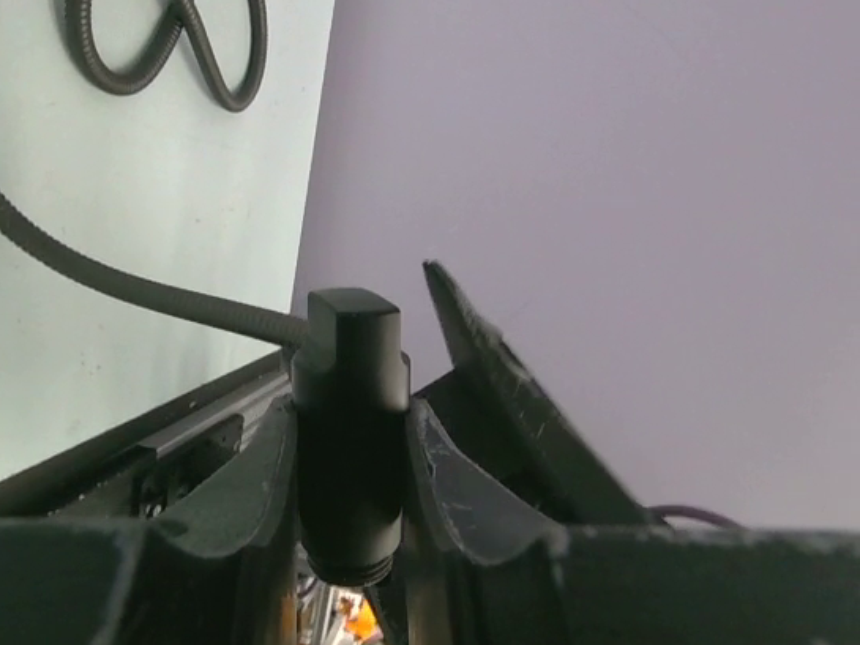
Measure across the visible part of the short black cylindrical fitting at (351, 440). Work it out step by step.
Real size ≈ 6.5 cm
Endpoints: (351, 289), (351, 585)
Size in pixels = 585 − 289 = 296 px
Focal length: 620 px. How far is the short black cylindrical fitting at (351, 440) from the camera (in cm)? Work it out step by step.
Depth = focal length × real size ÷ size in pixels = 620 × 6.5 ÷ 296 = 13.6 cm
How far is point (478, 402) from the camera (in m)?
0.258
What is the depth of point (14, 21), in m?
0.314
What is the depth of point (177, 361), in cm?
55.7
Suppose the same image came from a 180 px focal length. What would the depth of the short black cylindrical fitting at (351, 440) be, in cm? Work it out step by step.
Depth = focal length × real size ÷ size in pixels = 180 × 6.5 ÷ 296 = 4.0 cm
